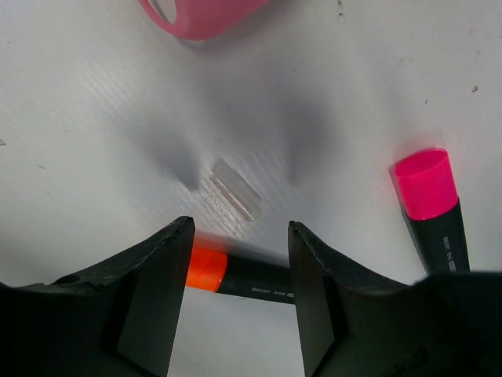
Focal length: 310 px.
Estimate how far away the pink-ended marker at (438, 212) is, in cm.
15.8
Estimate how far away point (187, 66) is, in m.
0.130
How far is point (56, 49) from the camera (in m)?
0.123
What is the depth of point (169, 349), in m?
0.112
